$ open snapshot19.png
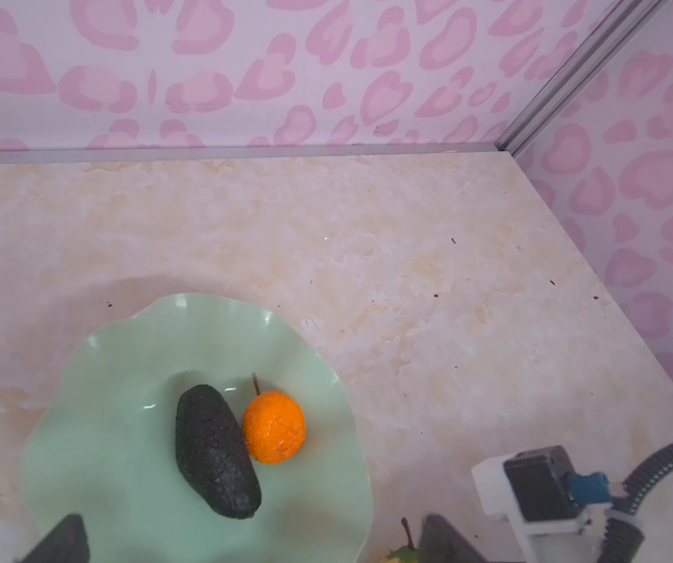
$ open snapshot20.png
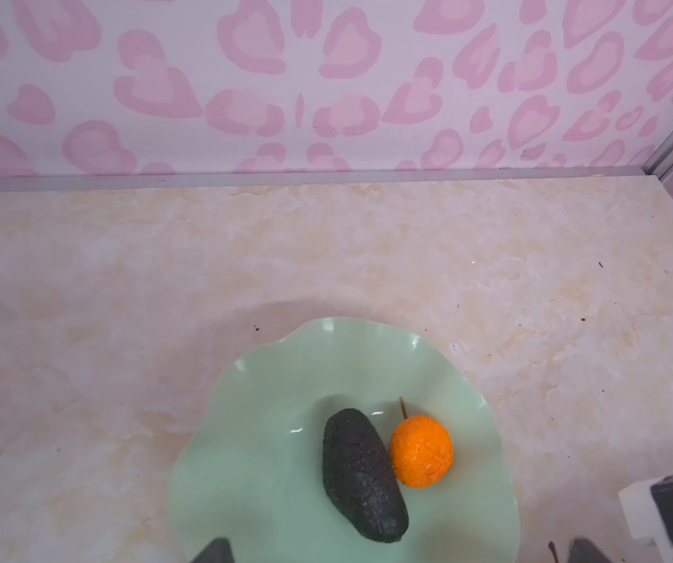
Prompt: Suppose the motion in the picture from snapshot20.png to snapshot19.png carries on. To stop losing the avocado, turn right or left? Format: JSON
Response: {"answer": "left"}

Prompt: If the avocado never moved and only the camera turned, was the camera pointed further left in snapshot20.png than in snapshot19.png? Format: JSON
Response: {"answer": "yes"}

